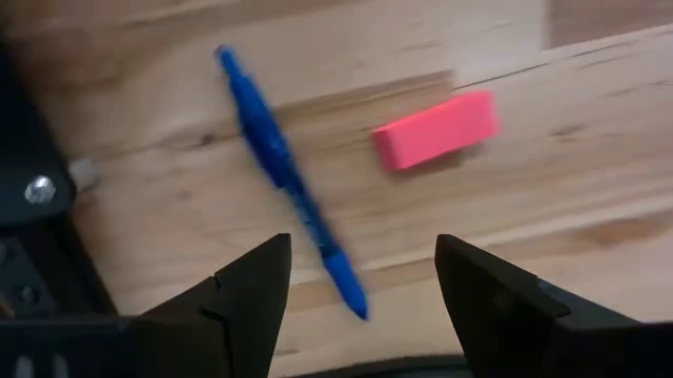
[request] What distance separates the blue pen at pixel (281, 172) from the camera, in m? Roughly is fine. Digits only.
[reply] 0.16
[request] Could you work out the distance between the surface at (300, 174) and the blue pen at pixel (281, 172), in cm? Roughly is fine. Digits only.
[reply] 1
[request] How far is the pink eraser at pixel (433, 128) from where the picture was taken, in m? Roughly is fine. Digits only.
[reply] 0.15
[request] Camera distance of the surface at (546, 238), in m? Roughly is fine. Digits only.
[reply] 0.19
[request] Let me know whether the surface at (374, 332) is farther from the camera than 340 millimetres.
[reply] No
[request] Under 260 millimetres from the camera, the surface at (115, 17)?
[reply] Yes
